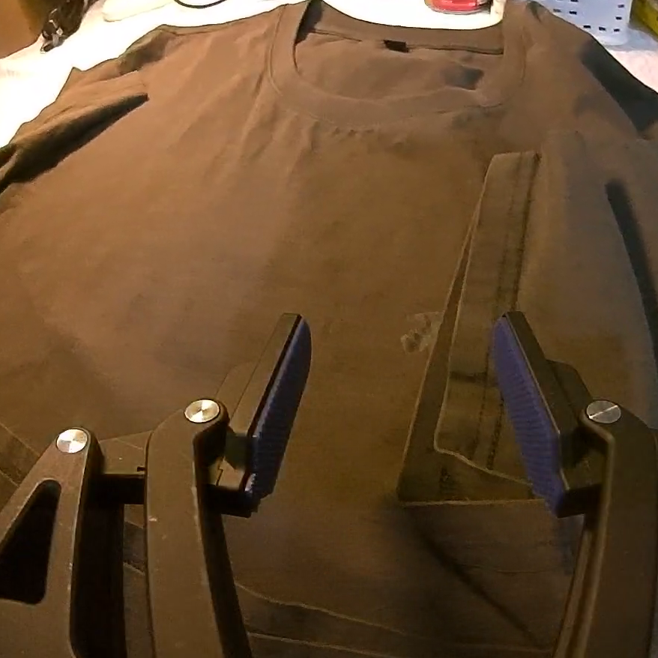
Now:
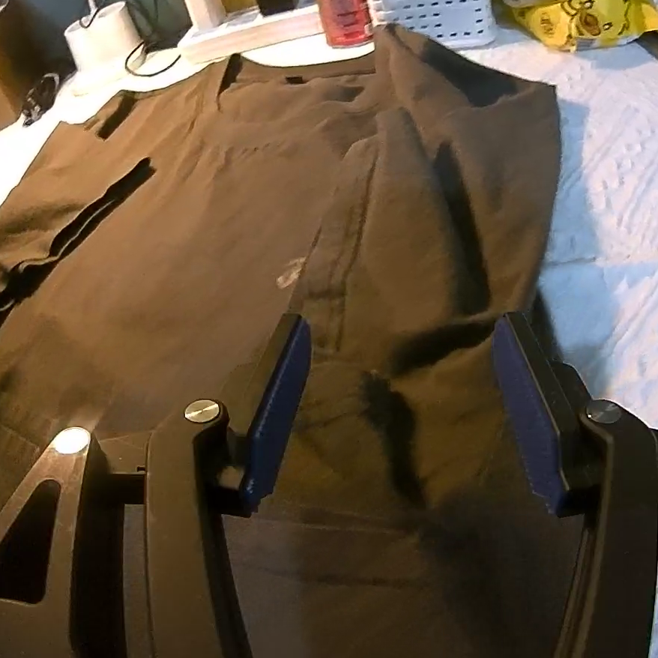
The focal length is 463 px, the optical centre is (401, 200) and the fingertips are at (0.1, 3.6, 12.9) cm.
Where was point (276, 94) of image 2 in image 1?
[376, 63]
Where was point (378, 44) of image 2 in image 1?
[512, 24]
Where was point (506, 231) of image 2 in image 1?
out of view
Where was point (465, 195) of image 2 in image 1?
[650, 265]
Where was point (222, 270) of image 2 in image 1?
[311, 287]
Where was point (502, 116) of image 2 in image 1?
out of view
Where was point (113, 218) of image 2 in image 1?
[157, 199]
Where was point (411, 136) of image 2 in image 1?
[585, 170]
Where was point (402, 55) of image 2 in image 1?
[555, 49]
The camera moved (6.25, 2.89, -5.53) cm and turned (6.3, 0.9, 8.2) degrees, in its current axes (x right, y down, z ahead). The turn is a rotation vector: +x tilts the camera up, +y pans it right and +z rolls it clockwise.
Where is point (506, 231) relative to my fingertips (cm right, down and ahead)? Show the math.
In image 1: out of view, so can't triangulate
Depth ≈ 18.4 cm
Right of the camera = (x - centre x) × depth / focal length = (506 - 401) × 18.4 / 463 = 4.2 cm
Down from the camera = (y - centre y) × depth / focal length = (231 - 200) × 18.4 / 463 = 1.2 cm
Offset = (right, down, depth) - fingertips = (4.2, 1.2, 18.4) - (0.1, 3.6, 12.9) = (4.1, -2.4, 5.5) cm
Is that point where the fingertips would close? no
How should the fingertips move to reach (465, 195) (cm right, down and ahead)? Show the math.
In image 1: (650, 265)
Lens distortion: too large to triangulate
Depth ≈ 20.3 cm
Right of the camera = (x - centre x) × depth / focal length = (465 - 401) × 20.3 / 463 = 2.8 cm
Down from the camera = (y - centre y) × depth / focal length = (195 - 200) × 20.3 / 463 = -0.2 cm
Offset = (right, down, depth) - fingertips = (2.8, -0.2, 20.3) - (0.1, 3.6, 12.9) = (2.7, -3.8, 7.4) cm
Is that point where the fingertips would close? no
